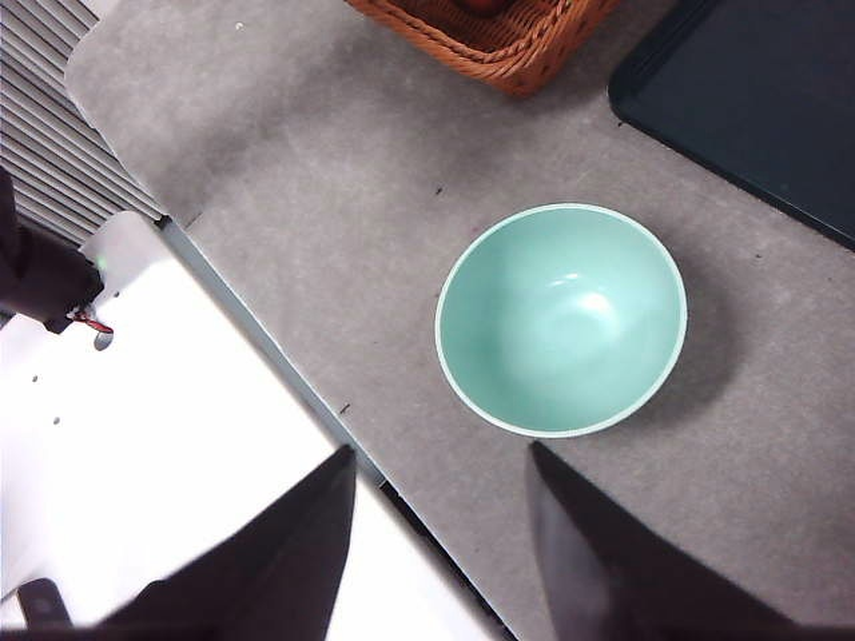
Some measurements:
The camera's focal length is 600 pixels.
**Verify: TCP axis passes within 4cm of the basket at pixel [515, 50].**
No.

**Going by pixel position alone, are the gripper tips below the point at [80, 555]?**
No.

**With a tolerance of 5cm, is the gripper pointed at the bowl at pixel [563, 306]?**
No.

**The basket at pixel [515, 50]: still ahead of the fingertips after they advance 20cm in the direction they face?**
Yes.

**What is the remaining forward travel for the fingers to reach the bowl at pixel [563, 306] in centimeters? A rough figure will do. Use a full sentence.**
Looking down the gripper's axis, the fingertips are behind the bowl at pixel [563, 306] by 22cm.

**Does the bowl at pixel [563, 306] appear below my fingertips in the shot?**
No.

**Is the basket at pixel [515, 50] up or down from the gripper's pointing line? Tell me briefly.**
Move the gripper up.

